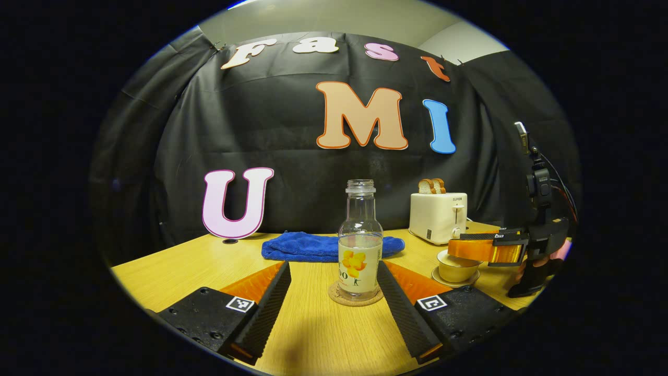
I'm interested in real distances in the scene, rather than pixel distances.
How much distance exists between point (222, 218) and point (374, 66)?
1038 millimetres

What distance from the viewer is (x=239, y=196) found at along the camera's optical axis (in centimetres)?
58.7

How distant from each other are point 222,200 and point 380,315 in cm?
62.6

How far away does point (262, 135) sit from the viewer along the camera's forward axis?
1.931 feet

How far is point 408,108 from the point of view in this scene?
0.640 meters

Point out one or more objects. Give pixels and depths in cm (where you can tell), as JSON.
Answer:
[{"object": "clear glass water bottle", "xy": [360, 245]}, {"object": "coaster", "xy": [356, 302], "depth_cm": 18.7}]

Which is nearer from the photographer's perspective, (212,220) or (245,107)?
(212,220)

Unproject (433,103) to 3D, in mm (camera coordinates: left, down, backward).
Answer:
(-512, -519, -648)

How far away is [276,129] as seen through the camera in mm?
590

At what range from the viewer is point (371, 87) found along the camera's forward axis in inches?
23.89

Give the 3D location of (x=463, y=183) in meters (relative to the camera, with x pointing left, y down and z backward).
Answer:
(-0.657, -0.046, -0.680)

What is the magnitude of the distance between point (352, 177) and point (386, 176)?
0.458 feet

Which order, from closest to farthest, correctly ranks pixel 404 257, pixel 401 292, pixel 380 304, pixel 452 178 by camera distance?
pixel 401 292
pixel 380 304
pixel 404 257
pixel 452 178

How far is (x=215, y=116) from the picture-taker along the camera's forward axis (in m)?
0.555

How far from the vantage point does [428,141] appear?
2.163 feet

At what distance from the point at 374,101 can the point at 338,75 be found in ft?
0.713

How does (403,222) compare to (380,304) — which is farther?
(403,222)

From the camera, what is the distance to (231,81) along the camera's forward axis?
0.550 metres
